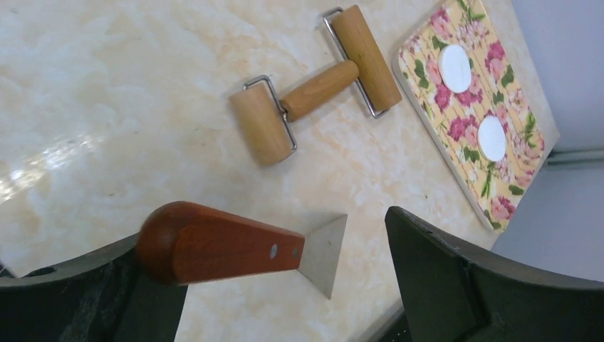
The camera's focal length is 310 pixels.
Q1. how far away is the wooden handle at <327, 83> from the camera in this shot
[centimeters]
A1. 27.6 centimeters

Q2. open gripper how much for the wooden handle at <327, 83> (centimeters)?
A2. 2.4 centimeters

